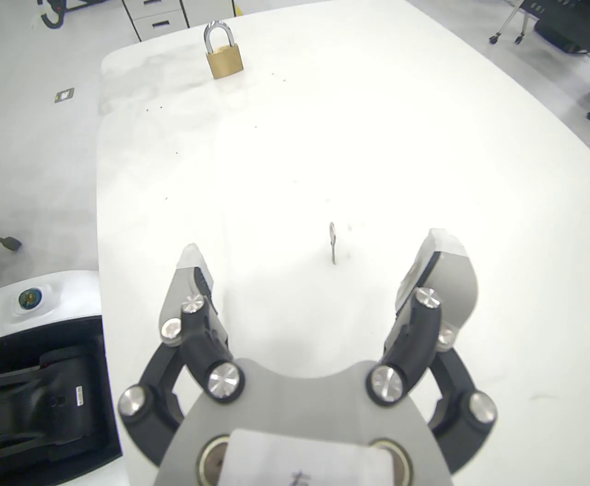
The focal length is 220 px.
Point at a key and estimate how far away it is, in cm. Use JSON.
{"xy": [332, 241], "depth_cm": 19.5}
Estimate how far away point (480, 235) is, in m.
0.202
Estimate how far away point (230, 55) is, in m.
0.290
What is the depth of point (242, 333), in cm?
16.6
